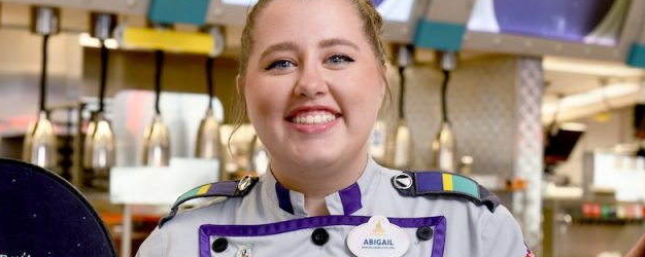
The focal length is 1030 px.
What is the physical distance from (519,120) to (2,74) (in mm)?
3564

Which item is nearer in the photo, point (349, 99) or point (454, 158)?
point (349, 99)

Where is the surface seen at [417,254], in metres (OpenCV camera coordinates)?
(0.14, 0.18, 1.51)

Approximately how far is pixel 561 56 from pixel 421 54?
22.3 inches

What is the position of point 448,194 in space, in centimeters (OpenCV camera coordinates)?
(19, 10, 157)

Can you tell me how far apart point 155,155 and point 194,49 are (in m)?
0.42

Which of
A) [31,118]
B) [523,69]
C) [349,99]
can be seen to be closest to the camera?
[349,99]

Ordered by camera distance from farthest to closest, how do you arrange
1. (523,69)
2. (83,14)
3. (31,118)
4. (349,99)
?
1. (31,118)
2. (523,69)
3. (83,14)
4. (349,99)

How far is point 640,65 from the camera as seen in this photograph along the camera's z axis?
174 inches

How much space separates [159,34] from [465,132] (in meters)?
1.60

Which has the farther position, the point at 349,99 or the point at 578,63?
the point at 578,63

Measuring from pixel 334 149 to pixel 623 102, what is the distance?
17.7ft

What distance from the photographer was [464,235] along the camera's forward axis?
1.53 meters

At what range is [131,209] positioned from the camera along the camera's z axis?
458cm

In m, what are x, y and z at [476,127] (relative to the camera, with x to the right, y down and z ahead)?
(0.67, 0.00, 4.54)

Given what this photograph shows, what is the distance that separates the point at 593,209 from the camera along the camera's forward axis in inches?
205

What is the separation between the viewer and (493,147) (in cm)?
446

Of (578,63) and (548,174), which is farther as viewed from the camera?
(548,174)

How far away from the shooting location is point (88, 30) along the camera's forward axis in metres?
3.80

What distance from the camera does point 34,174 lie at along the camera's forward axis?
1268 millimetres

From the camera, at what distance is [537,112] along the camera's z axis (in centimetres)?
438

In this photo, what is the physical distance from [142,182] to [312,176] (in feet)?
9.85

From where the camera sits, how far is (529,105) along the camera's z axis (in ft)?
14.3
